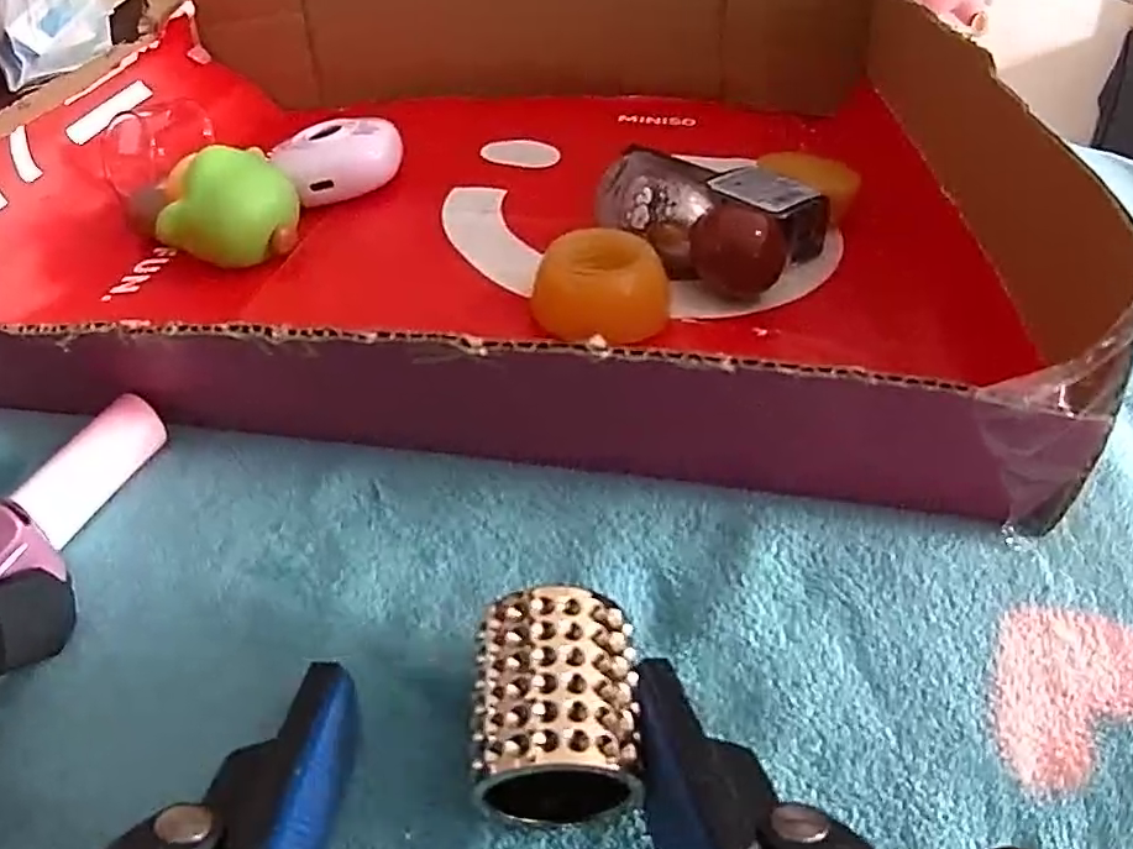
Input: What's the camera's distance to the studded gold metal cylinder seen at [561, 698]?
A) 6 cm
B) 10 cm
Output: B
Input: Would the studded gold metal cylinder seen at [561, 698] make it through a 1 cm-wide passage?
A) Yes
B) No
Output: B
